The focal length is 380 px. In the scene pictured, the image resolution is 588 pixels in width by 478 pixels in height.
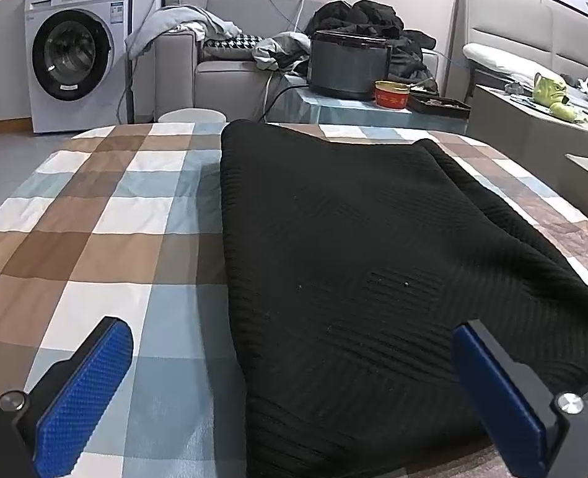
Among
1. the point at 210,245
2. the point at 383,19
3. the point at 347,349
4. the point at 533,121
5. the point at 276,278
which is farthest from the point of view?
the point at 383,19

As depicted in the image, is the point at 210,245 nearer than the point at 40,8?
Yes

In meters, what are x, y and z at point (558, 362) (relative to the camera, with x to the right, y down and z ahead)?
(0.173, 0.085, 0.197)

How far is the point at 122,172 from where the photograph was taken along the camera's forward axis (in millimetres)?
430

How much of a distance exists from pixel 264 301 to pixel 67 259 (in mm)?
178

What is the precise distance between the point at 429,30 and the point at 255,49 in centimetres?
150.7

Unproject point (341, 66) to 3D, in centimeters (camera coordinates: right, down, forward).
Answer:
(17.9, -63.7, 131.1)

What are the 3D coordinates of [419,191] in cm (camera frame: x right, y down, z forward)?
(13.9, -5.1, 40.3)

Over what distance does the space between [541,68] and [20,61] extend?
3.678 metres

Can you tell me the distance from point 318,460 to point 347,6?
2612mm

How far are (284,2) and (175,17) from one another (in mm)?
867

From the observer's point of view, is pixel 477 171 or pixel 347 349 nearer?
pixel 347 349

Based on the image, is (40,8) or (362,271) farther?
(40,8)

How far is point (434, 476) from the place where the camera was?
16.1 cm

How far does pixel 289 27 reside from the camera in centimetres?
224.2

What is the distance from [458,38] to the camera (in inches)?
94.28

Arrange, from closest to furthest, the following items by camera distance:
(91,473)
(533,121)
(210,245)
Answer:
(91,473) < (210,245) < (533,121)

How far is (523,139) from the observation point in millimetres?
866

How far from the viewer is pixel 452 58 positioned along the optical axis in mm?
2510

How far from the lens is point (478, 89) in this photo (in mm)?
1132

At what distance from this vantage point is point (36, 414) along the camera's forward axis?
6.2cm

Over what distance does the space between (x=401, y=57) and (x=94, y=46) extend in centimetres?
173.3

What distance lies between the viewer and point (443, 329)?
0.231 metres
